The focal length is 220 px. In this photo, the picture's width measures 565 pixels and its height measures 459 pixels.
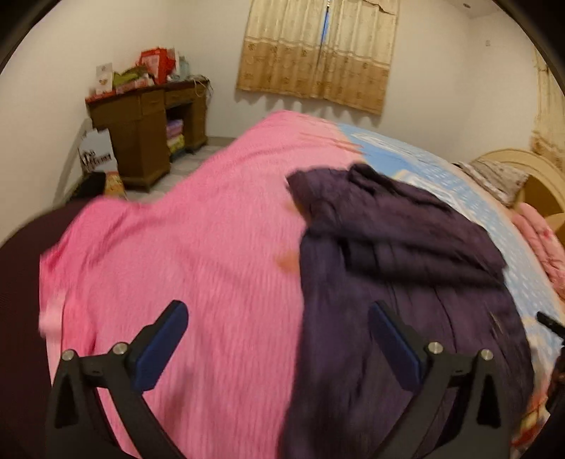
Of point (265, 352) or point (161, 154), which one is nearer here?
point (265, 352)

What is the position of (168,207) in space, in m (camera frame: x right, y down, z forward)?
(-0.156, -0.049, 0.291)

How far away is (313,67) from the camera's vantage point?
4.946 feet

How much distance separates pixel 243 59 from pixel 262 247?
2.13 metres

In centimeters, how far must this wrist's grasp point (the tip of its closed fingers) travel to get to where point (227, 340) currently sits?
7.8

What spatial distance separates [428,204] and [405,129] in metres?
2.02

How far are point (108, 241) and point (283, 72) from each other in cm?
207.0

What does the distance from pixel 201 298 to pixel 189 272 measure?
3.3 centimetres

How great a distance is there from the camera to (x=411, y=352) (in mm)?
64

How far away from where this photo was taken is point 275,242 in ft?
0.87

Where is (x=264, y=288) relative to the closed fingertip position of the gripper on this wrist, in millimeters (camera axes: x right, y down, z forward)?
(-11, 13, 86)

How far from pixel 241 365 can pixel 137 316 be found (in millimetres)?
104

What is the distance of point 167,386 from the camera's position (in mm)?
124

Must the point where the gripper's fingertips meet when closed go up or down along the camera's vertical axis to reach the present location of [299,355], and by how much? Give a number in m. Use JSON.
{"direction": "down", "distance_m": 0.058}

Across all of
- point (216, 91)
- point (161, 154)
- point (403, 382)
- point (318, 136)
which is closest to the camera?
point (403, 382)

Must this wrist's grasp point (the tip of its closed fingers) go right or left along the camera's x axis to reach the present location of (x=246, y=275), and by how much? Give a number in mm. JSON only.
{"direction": "left", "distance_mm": 30}

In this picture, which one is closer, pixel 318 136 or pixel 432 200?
pixel 432 200

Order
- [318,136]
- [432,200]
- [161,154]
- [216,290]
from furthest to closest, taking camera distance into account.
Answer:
[161,154] → [318,136] → [432,200] → [216,290]

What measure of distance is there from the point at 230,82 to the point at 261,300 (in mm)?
2251

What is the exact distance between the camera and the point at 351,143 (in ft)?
2.58

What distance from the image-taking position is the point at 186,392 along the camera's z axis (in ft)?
0.41

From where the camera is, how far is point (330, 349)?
0.16 m

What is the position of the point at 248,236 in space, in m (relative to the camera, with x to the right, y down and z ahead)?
(-0.032, -0.005, 0.267)

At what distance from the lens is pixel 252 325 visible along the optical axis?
0.19 meters

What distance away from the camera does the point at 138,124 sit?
3.442ft

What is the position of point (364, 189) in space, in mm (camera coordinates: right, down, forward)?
(155, -88, 352)
